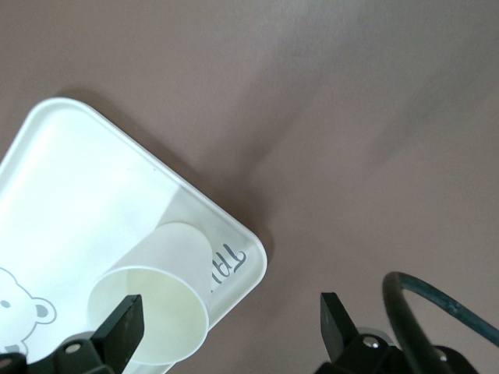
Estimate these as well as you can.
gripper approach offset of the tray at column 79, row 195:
9.2cm.
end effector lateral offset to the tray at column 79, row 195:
13.1cm left.
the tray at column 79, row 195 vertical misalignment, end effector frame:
4.4cm up.
